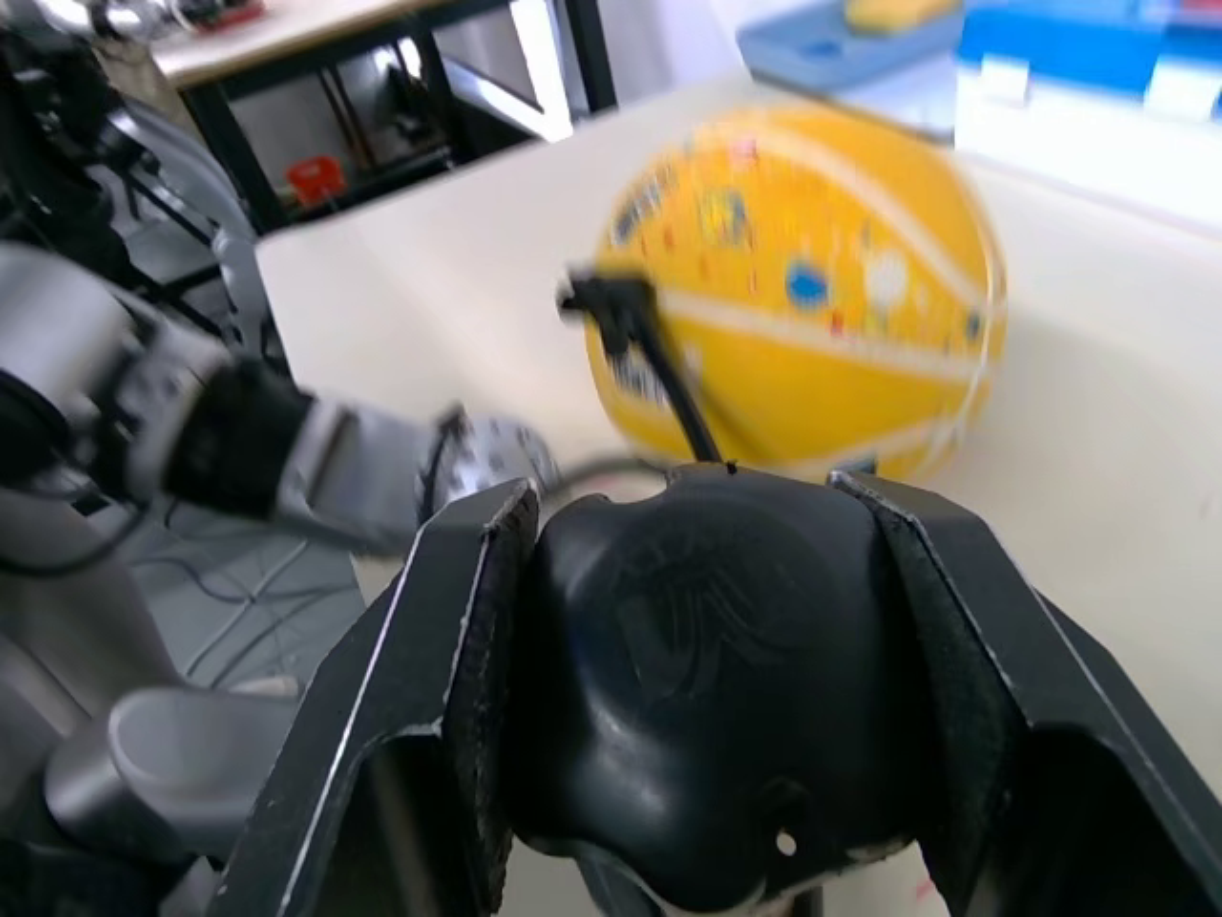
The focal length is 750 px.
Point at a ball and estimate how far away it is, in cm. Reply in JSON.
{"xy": [816, 249], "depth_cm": 24.5}
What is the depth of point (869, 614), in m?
0.072
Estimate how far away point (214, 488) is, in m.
0.279
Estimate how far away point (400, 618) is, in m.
0.066
